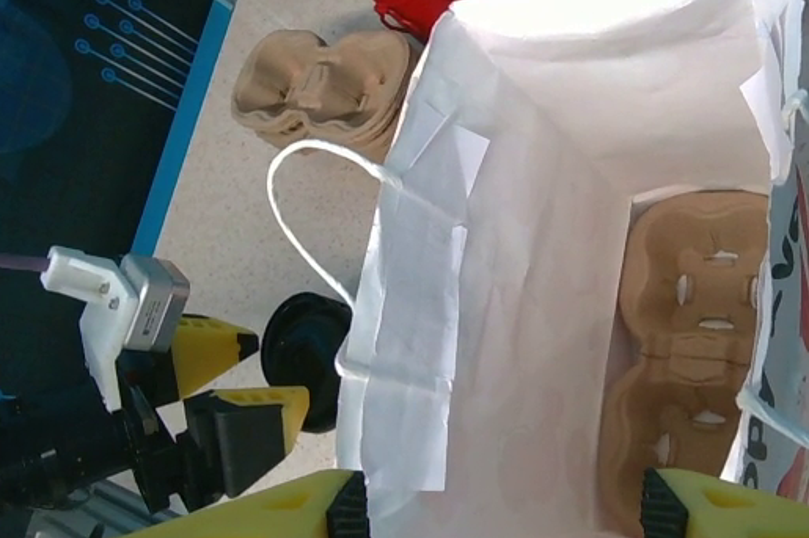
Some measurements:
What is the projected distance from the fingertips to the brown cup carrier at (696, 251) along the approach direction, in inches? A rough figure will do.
roughly 12 in

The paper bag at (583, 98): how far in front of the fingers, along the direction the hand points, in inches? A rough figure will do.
roughly 9 in

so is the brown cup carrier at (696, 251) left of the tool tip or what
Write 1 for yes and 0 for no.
0

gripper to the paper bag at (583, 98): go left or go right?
right

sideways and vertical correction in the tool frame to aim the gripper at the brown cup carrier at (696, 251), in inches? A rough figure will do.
right by 5 in / down by 4 in

